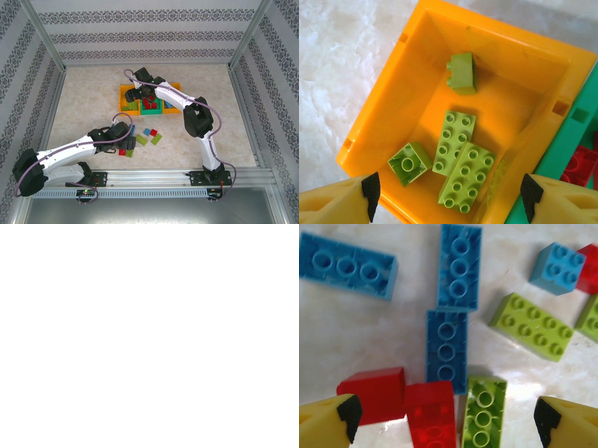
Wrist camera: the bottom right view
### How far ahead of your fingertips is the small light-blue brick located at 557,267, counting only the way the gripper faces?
around 9.2 cm

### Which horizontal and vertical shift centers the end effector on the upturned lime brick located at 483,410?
right: 2.9 cm and down: 4.3 cm

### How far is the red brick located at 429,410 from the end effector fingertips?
around 2.6 cm

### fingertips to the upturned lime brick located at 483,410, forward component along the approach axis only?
around 3.5 cm

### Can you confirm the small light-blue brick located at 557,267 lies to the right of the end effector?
yep

